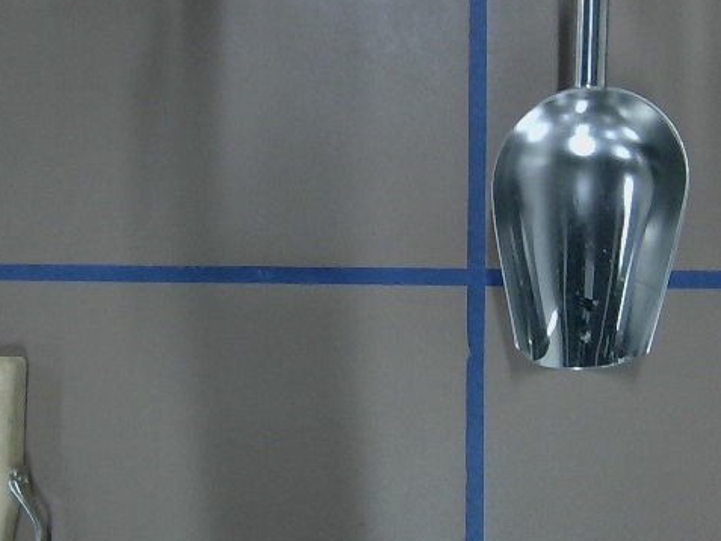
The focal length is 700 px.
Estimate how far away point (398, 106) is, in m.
0.40
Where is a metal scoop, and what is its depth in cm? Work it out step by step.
Location: (591, 168)
Opposite edges: (510, 132), (677, 132)
Size in the image = 677 - 510 = 167 px
Actual size ~ 8.1 cm
Distance = focal length * actual size / size in the image = 700 * 8.1 / 167 = 34.0 cm
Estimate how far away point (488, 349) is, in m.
0.39
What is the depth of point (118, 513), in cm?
40.2
